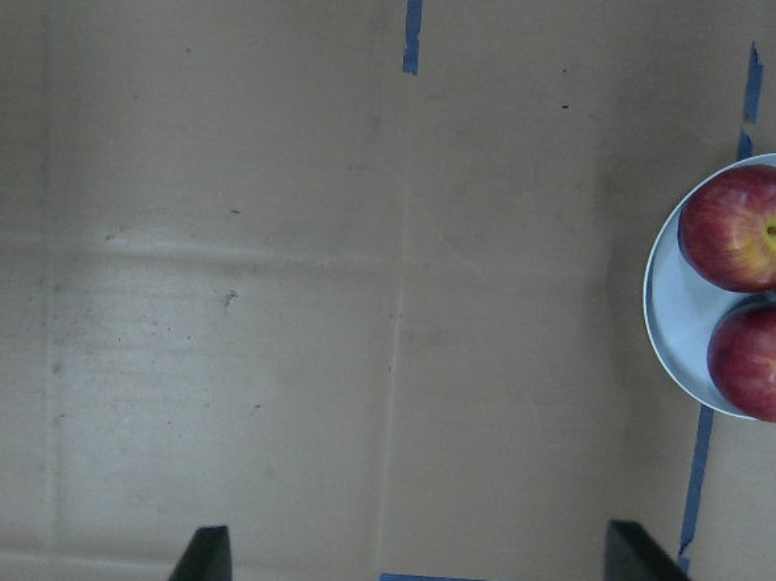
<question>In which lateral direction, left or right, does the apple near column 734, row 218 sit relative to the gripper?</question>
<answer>Right.</answer>
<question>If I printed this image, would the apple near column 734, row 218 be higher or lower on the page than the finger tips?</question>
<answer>Higher.</answer>
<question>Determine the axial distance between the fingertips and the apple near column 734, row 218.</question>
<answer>0.214 metres.</answer>
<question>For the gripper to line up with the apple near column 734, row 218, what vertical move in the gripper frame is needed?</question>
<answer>Up: 0.096 metres.</answer>
